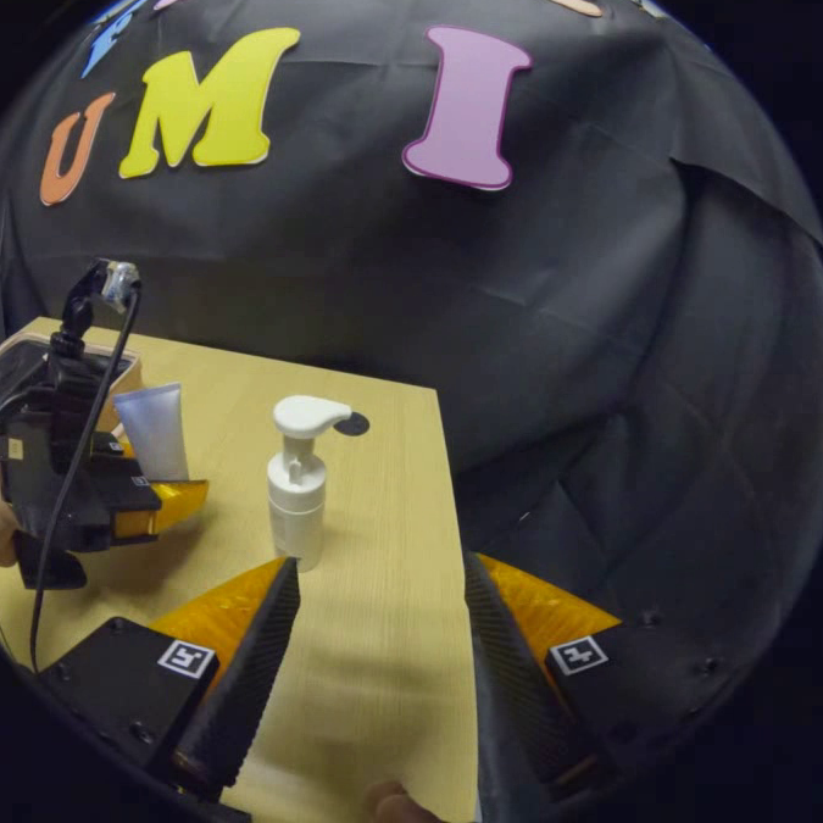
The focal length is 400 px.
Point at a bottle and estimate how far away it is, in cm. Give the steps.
Pixel: (299, 494)
Edges: (265, 471), (325, 484)
Apparent size = √((325 - 265)² + (484 - 471)²) = 61 px
Physical size ≈ 4.6 cm
Depth = focal length · physical size / apparent size = 400 · 4.6 / 61 = 30.2 cm
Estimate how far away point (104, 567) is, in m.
0.297
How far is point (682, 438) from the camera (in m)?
0.581
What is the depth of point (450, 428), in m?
0.822
